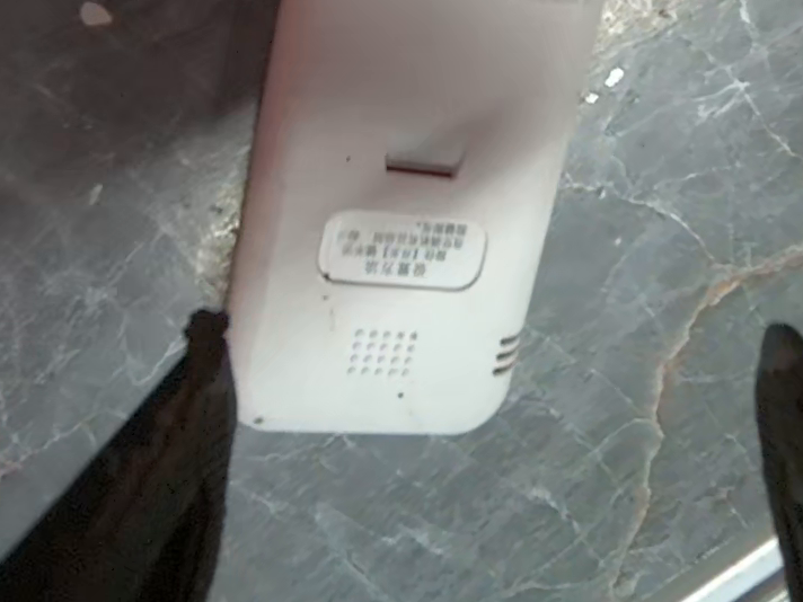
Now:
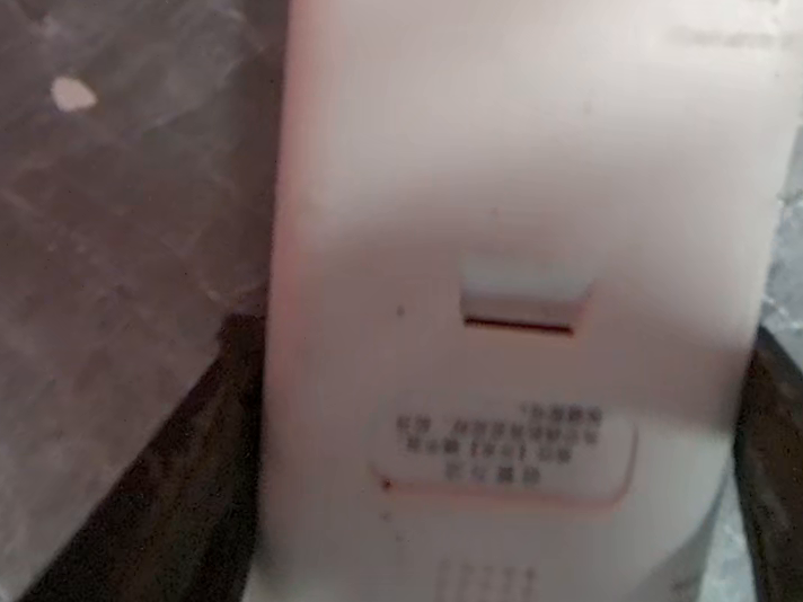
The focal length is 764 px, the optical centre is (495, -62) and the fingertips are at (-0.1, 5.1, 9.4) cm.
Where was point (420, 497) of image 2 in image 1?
[348, 285]
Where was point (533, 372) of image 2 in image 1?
[427, 202]
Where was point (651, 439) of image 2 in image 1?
[495, 245]
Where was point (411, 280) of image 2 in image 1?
[356, 139]
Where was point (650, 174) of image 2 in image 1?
[506, 79]
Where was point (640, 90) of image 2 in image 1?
[503, 27]
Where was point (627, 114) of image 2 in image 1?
[496, 41]
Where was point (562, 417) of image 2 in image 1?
[442, 230]
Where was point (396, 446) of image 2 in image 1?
[335, 251]
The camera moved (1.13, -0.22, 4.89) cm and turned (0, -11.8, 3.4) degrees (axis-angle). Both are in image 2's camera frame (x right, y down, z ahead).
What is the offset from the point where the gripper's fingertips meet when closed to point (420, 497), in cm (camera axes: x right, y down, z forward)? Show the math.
Same point in image 1: (348, 285)
Lens distortion: small
Corrected for the turn = (348, 285) rotated by (0, 11.8, -3.4) degrees = (527, 283)
Shift in y = 283 - 497 = -214 px
Pixels from centre = 283 - (-62) = 345 px
Depth = (focal length * move down - pixels from centre * move ahead) / shift = (764 * (-0.22) - 345 * 4.89) / (-214) = (-168.08 - 1687.05) / (-214) = -1855.13 / (-214) = 8.7 cm
Right of the camera ≈ -0.9 cm
Down from the camera ≈ 6.0 cm
Offset = (right, down, depth) - fingertips = (-0.9, 6.0, 8.7) - (-0.1, 5.1, 9.4) = (-0.8, 0.9, -0.7) cm
Between the fingers? yes
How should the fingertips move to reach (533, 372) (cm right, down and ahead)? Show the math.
Same point in image 1: (427, 202)
Lens distortion: small
Corrected for the turn = (427, 202) rotated by (0, 11.8, -3.4) degrees = (601, 202)
Shift in y = 202 - 372 = -170 px
Pixels from centre = 202 - (-62) = 264 px
Depth = (focal length * move down - pixels from centre * move ahead) / shift = (764 * (-0.22) - 264 * 4.89) / (-170) = (-168.08 - 1290.96) / (-170) = -1459.04 / (-170) = 8.6 cm
Right of the camera ≈ 0.4 cm
Down from the camera ≈ 4.6 cm
Offset = (right, down, depth) - fingertips = (0.4, 4.6, 8.6) - (-0.1, 5.1, 9.4) = (0.5, -0.5, -0.8) cm
Between the fingers? yes
